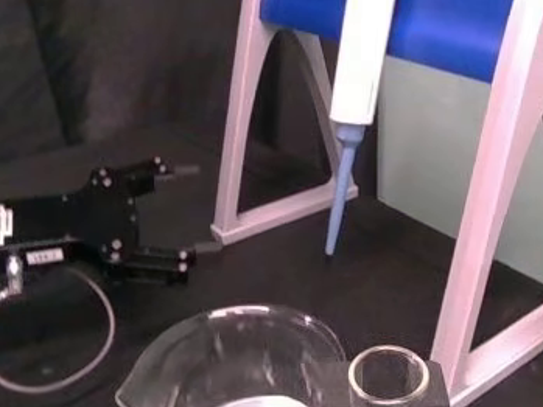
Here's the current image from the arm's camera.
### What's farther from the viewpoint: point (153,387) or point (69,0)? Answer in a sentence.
Given point (153,387) and point (69,0), the farther one from the lens is point (69,0).

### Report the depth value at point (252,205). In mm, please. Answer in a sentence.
The distance from the camera to point (252,205) is 656 mm.

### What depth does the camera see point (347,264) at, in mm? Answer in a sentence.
The distance between the camera and point (347,264) comes out to 548 mm.

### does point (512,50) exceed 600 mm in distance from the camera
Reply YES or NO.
NO.

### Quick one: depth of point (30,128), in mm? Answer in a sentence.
Along the camera's viewing axis, point (30,128) is 802 mm out.

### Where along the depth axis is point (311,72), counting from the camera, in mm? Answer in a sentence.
The depth of point (311,72) is 577 mm.

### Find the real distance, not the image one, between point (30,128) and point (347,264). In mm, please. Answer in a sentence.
Between point (30,128) and point (347,264), the distance is 474 mm.

